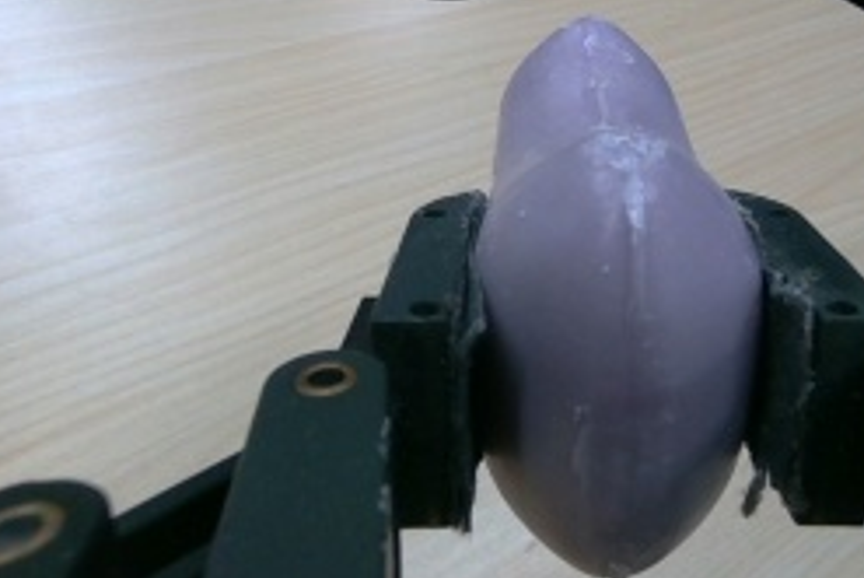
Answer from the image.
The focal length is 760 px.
The span of the purple eggplant located at <613, 306> along its longest direction is 0.07m.
The breadth of the purple eggplant located at <613, 306> is about 0.03m.
